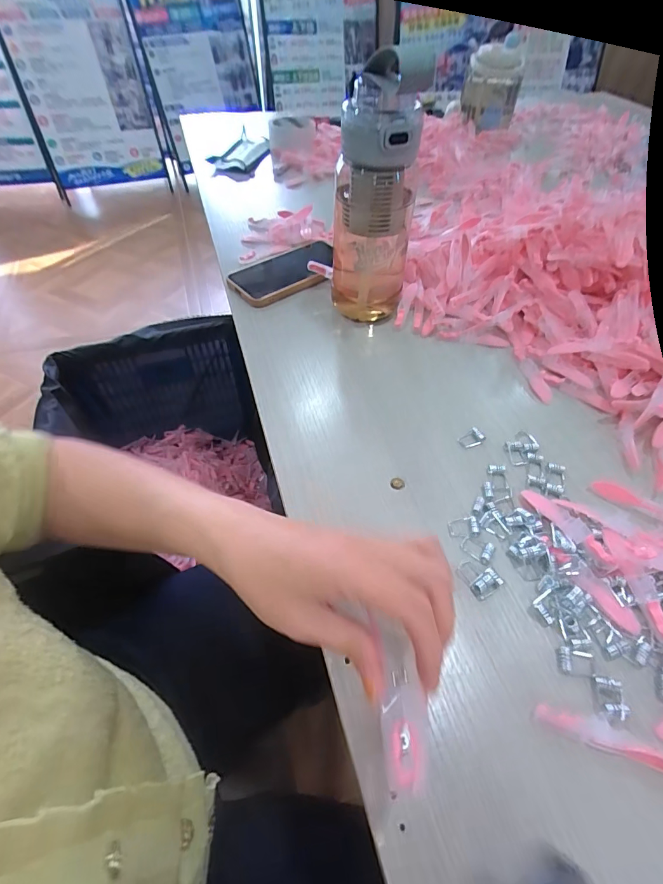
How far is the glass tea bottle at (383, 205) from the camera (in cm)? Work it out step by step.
Opposite edges: (388, 69), (359, 321)
Real size: about 25.4 cm
Apparent size = sqrt((388 - 359)^2 + (321 - 69)^2) = 254 px
Focal length: about 410 px
Distance = focal length * real size / apparent size = 410 * 25.4 / 254 = 41.0 cm
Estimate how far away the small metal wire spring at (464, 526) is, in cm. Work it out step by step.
Opposite edges: (447, 526), (479, 526)
Real size: about 2.5 cm
Apparent size = 479 - 447 = 32 px
Distance = focal length * real size / apparent size = 410 * 2.5 / 32 = 32.0 cm
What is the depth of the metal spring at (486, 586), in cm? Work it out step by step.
Opposite edges: (473, 595), (498, 574)
Real size: about 2.3 cm
Apparent size = sqrt((498 - 473)^2 + (595 - 574)^2) = 33 px
Distance = focal length * real size / apparent size = 410 * 2.3 / 33 = 28.6 cm
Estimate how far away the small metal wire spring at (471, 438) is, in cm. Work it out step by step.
Opposite edges: (462, 448), (482, 432)
Real size: about 2.2 cm
Apparent size = sqrt((482 - 462)^2 + (448 - 432)^2) = 26 px
Distance = focal length * real size / apparent size = 410 * 2.2 / 26 = 34.7 cm
